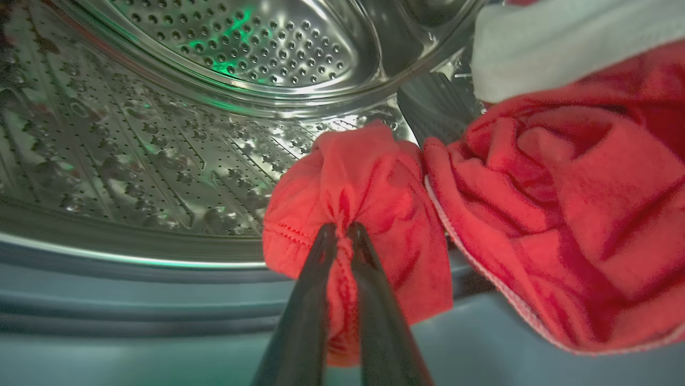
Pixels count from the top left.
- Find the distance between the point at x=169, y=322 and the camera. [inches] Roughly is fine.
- 5 inches, roughly.
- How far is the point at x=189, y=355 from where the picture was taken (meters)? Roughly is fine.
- Estimated at 0.12 meters.
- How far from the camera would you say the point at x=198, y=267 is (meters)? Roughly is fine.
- Its depth is about 0.14 meters.
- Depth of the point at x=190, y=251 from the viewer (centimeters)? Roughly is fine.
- Maybe 15 centimeters.
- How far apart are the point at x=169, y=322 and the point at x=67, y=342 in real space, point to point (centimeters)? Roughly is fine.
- They're about 4 centimeters apart.
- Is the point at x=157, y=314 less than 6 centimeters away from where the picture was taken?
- No
